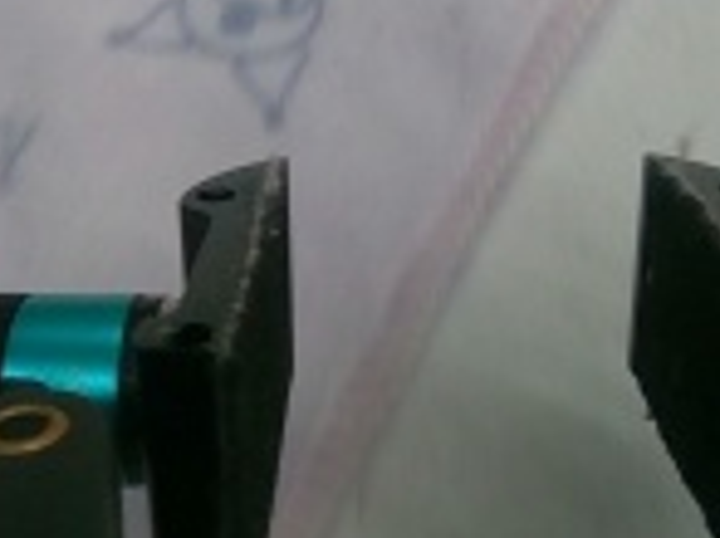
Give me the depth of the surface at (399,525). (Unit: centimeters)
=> 11.2 centimeters
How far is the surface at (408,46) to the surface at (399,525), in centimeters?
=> 6.2 centimeters
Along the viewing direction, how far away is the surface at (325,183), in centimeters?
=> 13.1 centimeters
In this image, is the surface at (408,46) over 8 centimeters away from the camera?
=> yes
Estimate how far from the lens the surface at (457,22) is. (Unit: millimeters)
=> 140 millimeters
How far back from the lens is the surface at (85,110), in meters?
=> 0.141 meters
